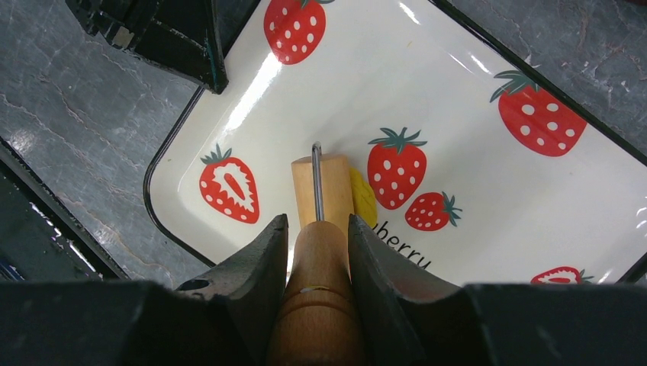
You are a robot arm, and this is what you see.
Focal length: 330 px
Query: Tell me the distance between the camera and the spot at pixel (616, 259). Answer in centimeters. Just the number.
Result: 26.1
Query: What's the z-distance of the spot at pixel (121, 110) from the camera in centimeters? Just the number.
Result: 27.0
Query: Let me know the depth of the spot at pixel (69, 90). Answer in centimeters. Just the number.
Result: 27.0
Query: What's the 3D distance the spot at pixel (121, 110) to the spot at pixel (481, 111) in centimeters? Just the number.
Result: 28.8
